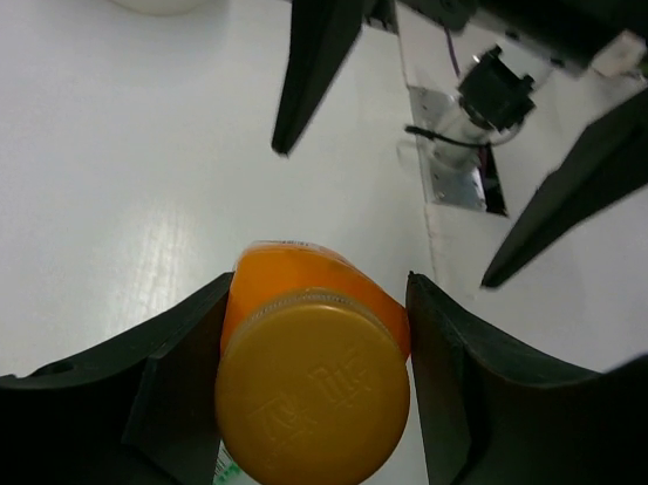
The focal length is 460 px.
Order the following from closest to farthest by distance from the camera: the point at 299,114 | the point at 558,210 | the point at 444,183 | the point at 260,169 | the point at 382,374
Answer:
the point at 382,374, the point at 558,210, the point at 299,114, the point at 260,169, the point at 444,183

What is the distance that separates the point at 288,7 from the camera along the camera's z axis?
25.98 inches

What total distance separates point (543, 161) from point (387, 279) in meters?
0.37

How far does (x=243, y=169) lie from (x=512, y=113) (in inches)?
12.06

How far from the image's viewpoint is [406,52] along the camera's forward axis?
0.70 m

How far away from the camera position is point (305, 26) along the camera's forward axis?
0.14m

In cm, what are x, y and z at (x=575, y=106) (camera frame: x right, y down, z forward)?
(45.5, -24.7, 80.1)

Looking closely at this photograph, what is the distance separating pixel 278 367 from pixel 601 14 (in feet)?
0.42

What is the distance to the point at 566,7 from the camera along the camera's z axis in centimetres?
13.2

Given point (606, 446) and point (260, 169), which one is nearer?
point (606, 446)

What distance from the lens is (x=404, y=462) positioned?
1.397ft

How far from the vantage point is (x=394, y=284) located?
1.667 feet

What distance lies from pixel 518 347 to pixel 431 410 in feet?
0.10

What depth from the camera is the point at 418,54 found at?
71.2 cm

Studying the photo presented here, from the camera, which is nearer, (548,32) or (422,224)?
(548,32)

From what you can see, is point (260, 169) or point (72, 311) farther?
point (260, 169)

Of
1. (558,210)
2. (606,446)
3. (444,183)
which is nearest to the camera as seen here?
(606,446)

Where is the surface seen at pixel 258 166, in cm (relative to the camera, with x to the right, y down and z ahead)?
(-7.4, -8.5, 51.8)

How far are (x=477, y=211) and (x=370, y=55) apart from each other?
284 millimetres

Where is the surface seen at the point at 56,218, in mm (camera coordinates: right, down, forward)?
(-242, -22, 421)

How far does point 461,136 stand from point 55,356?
0.50m

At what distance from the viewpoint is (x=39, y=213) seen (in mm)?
418

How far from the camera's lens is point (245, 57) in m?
0.59
